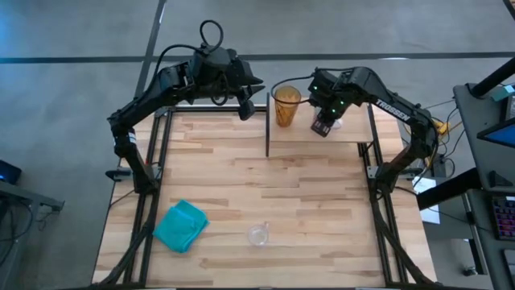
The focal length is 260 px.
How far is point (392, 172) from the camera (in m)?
0.868
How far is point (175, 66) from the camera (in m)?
0.575
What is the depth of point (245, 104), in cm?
62.7
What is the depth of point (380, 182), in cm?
91.6
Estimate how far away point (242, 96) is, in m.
0.650
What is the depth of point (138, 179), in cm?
88.3
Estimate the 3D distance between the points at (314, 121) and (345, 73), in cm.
16.8
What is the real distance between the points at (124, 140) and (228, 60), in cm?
33.2
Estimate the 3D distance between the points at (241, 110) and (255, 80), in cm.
10.9
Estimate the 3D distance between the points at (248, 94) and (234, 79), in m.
0.062
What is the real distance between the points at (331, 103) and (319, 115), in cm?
7.8
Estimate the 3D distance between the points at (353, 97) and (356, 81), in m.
0.052
